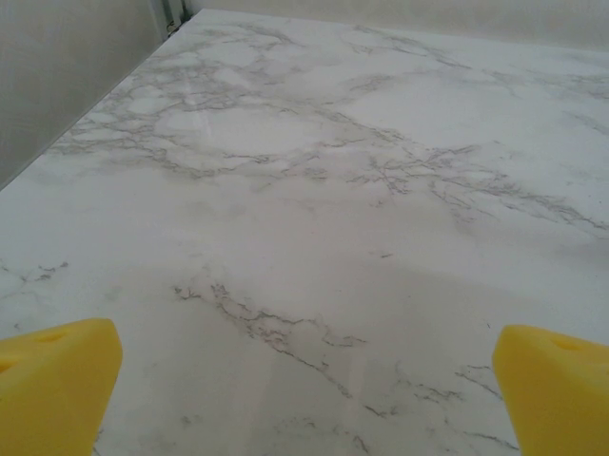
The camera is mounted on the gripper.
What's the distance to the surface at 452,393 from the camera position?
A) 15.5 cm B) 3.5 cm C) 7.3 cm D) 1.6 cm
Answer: A) 15.5 cm
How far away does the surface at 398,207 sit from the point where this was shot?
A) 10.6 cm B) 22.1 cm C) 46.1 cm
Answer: B) 22.1 cm
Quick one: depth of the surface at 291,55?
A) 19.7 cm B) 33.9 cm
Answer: B) 33.9 cm
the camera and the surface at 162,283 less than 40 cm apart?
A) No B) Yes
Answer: B) Yes
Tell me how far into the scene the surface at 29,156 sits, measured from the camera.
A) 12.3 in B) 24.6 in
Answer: A) 12.3 in
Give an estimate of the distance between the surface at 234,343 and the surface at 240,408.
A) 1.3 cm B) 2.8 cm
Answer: B) 2.8 cm
